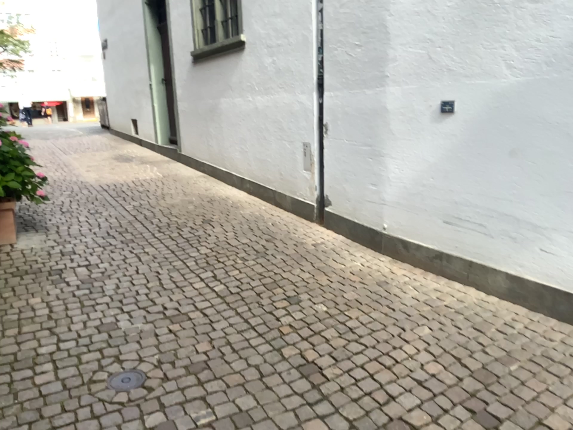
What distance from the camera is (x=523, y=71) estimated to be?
9.02 ft

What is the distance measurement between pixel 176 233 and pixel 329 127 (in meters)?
1.80

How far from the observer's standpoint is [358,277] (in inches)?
138

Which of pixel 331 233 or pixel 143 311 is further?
pixel 331 233

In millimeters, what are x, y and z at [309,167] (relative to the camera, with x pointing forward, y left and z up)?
(4816, -279, 485)

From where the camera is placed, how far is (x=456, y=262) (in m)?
3.33

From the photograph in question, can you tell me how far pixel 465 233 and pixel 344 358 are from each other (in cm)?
133

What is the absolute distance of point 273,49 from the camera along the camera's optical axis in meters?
4.94

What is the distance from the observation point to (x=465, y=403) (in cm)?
217

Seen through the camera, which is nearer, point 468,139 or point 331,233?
point 468,139

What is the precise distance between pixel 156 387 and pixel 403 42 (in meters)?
2.85

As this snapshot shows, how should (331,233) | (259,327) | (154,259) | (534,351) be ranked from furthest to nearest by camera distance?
(331,233)
(154,259)
(259,327)
(534,351)

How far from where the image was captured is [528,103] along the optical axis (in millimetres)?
2748

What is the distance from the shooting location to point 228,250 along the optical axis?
4.15m

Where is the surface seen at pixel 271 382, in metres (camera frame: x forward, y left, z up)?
(2.38, 0.06, -0.85)

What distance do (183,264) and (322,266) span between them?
1148 mm

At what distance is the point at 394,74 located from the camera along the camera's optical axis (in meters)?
3.58

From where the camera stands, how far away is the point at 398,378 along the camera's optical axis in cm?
237

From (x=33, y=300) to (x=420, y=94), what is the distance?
307 cm

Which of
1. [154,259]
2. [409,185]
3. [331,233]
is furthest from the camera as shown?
[331,233]

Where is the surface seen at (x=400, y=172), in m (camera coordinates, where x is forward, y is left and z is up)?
(3.66, -0.93, 0.33)

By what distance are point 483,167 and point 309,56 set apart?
86.3 inches

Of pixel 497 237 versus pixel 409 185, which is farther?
pixel 409 185
